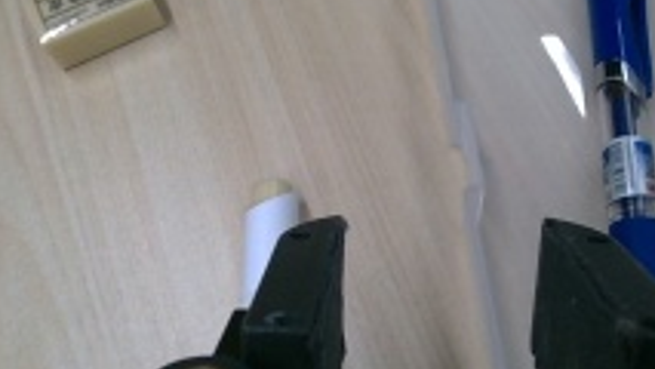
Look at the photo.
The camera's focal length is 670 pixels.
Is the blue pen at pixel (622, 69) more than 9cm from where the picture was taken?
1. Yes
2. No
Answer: 1
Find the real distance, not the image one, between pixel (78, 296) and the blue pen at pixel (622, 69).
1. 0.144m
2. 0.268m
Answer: 1
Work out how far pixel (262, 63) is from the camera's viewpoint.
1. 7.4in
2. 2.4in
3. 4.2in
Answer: 1
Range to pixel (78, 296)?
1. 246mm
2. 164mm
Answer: 2
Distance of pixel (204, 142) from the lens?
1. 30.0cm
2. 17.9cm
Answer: 2
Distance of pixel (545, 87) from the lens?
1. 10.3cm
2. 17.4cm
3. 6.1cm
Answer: 2
